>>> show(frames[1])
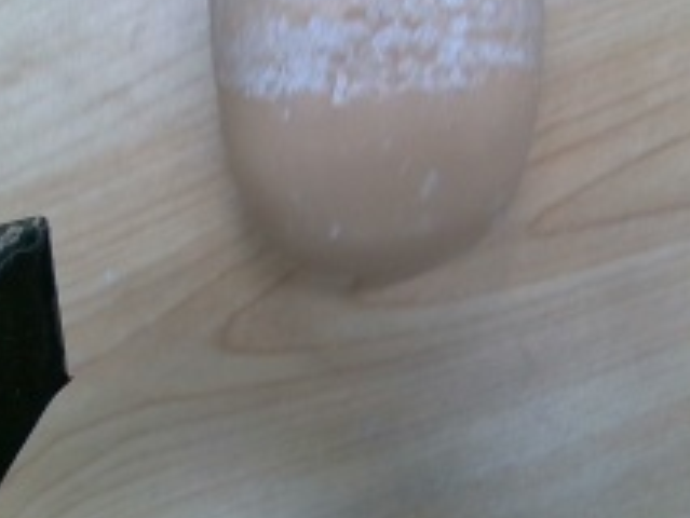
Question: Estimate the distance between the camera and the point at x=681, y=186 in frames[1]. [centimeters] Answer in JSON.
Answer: {"answer_cm": 14.2}

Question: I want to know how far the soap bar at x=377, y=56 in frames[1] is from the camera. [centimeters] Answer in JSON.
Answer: {"answer_cm": 11.1}

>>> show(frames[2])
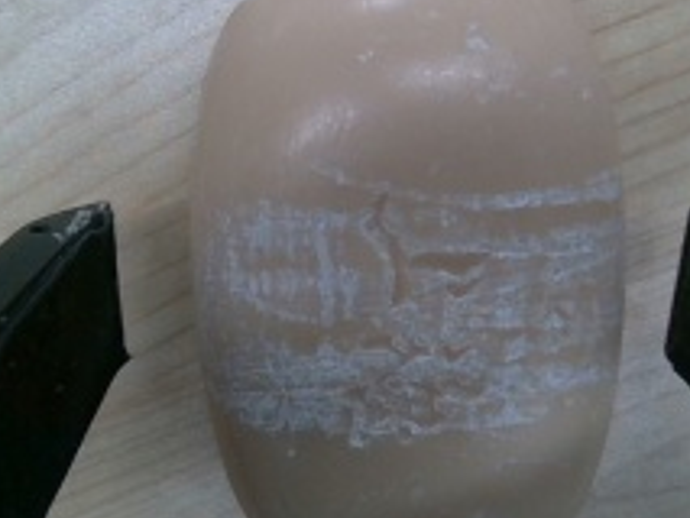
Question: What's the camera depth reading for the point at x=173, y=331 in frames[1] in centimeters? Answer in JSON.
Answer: {"answer_cm": 14.3}

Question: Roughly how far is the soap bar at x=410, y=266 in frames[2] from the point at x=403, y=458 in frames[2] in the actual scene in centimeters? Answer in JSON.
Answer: {"answer_cm": 3.0}

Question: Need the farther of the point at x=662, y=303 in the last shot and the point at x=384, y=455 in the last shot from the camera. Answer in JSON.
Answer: {"answer": "point at x=662, y=303 in the last shot"}

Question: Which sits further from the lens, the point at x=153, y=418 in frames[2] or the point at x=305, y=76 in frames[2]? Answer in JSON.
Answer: {"answer": "point at x=153, y=418 in frames[2]"}

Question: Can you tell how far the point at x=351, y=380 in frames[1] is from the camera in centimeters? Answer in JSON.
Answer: {"answer_cm": 14.6}

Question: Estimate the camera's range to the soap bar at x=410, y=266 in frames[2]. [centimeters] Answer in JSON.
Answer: {"answer_cm": 7.5}

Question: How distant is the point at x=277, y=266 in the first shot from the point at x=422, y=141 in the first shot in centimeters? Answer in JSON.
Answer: {"answer_cm": 4.3}

